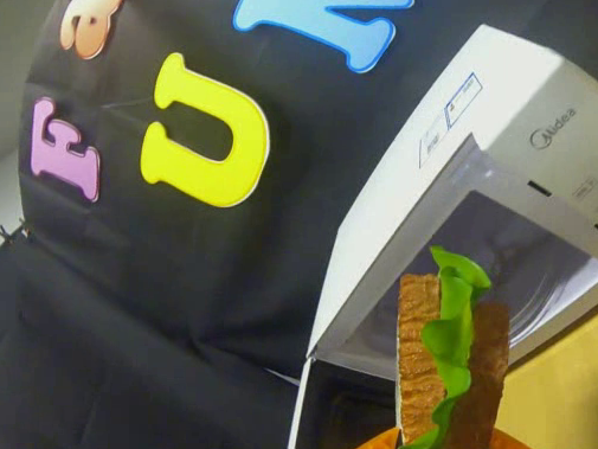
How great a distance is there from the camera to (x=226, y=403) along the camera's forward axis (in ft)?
2.663

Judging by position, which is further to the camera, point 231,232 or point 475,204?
point 231,232

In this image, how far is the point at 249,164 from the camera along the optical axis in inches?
27.49

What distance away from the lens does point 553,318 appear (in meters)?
0.324

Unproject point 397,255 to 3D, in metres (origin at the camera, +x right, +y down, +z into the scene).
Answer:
(0.079, 0.028, 0.297)

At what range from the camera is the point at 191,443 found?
2.658 ft

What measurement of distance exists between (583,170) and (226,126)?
1.959 ft

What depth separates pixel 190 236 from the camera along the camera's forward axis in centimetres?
83.0

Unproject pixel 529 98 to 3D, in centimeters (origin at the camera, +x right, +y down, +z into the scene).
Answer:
(11.8, -8.4, 17.1)

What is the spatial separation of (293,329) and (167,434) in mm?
491

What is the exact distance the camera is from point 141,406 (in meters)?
0.843

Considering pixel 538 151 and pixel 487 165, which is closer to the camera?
pixel 538 151

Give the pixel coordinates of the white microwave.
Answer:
(528,180)

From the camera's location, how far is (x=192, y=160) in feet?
2.384

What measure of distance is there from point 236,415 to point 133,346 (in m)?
0.325

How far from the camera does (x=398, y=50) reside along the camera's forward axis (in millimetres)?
536

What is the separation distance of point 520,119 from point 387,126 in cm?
44.8

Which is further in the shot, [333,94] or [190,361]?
[190,361]
